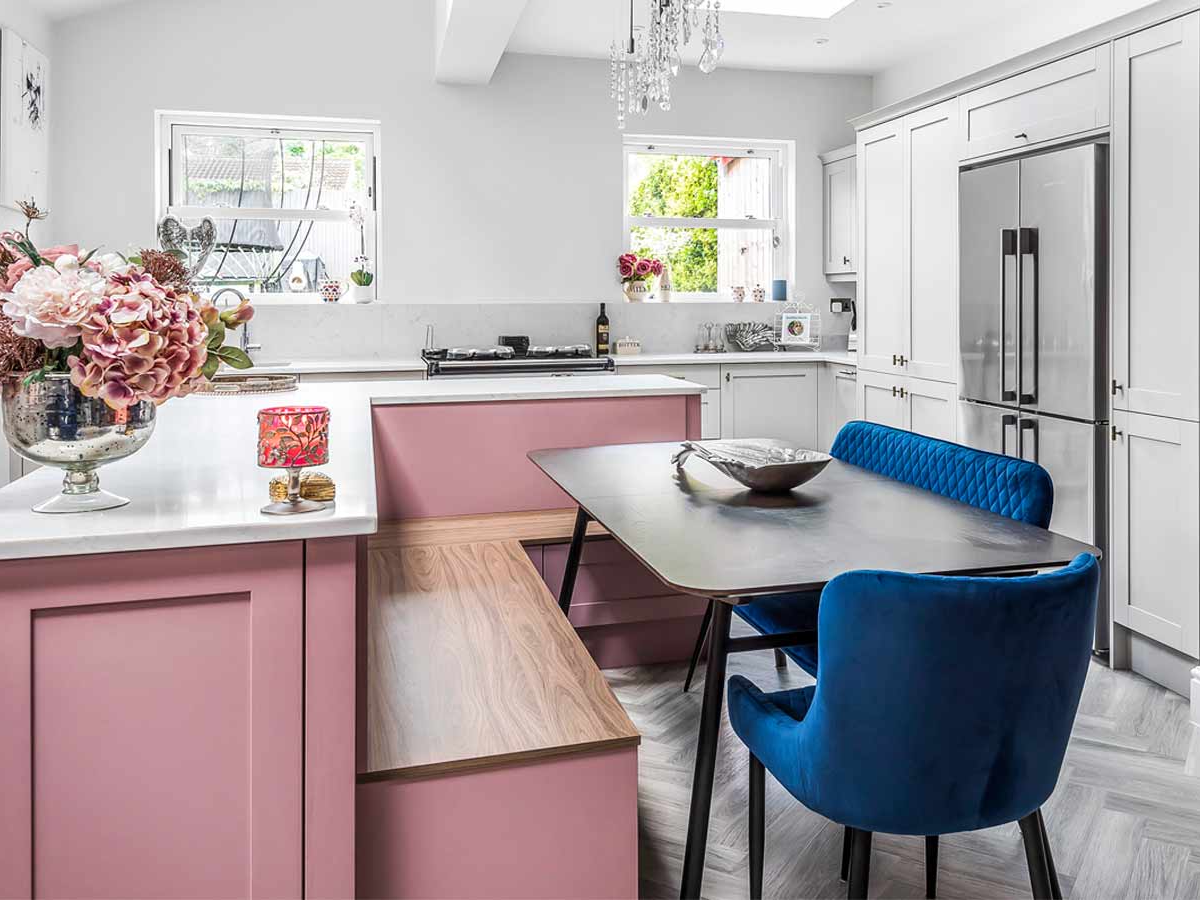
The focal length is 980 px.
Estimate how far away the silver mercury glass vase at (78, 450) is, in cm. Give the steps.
Opposite edges: (2, 425), (155, 425)
Actual size: about 21.1 cm
Size in pixels = 155 - 2 = 153 px
Depth = focal length * actual size / size in pixels = 980 * 21.1 / 153 = 135.2 cm
